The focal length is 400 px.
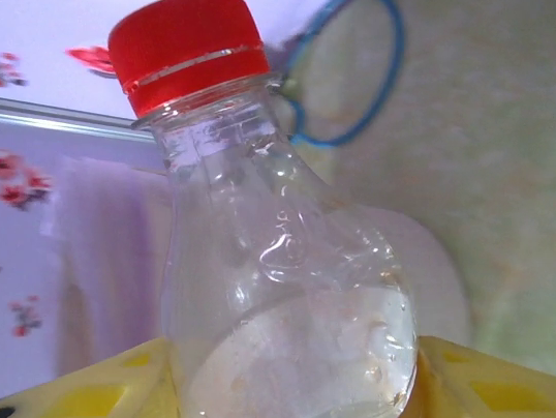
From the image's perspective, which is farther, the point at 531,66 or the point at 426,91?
the point at 426,91

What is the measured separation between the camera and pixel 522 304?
309mm

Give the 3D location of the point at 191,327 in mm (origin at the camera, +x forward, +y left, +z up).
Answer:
(72, 15, -21)

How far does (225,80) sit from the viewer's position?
0.07m

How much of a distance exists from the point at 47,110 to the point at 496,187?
0.78m

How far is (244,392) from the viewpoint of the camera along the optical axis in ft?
0.22

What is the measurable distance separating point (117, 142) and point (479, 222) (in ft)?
2.42

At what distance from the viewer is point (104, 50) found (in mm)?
616

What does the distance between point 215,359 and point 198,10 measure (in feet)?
0.20

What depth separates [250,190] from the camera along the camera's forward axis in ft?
0.24

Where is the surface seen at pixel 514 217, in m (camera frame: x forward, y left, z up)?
(0.318, -0.191, -0.007)

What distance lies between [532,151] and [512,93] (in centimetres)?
5.3

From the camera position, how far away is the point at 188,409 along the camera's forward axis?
0.07 m

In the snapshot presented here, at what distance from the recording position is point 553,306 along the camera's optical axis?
29.0 centimetres

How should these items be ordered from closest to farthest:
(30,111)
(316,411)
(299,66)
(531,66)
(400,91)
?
1. (316,411)
2. (531,66)
3. (400,91)
4. (299,66)
5. (30,111)

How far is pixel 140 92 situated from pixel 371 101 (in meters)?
0.43

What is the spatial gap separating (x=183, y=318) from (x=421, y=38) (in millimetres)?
420

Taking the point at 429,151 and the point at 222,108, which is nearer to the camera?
the point at 222,108

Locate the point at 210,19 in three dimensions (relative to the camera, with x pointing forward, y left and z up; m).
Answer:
(0.070, 0.012, 0.033)

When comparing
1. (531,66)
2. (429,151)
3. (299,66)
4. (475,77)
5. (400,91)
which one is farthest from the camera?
(299,66)

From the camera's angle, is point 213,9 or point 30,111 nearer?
point 213,9

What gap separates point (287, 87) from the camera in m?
0.62

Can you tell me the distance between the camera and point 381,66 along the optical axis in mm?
453
